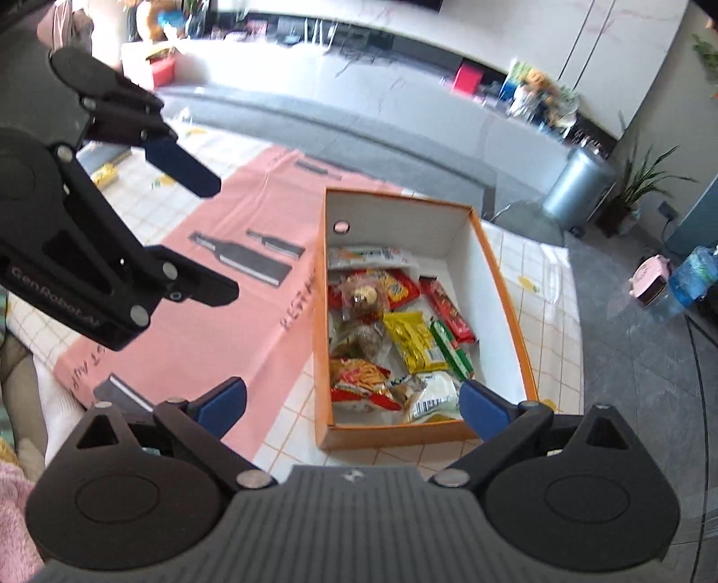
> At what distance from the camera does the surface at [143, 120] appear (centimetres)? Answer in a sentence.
The surface at [143, 120] appears at a camera distance of 12.6 centimetres.
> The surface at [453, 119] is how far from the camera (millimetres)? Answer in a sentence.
The depth of the surface at [453, 119] is 1467 millimetres.
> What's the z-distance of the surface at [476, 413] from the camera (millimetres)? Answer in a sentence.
The camera sees the surface at [476, 413] at a depth of 107 millimetres.
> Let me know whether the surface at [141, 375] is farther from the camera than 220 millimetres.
yep
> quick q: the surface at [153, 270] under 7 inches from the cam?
yep
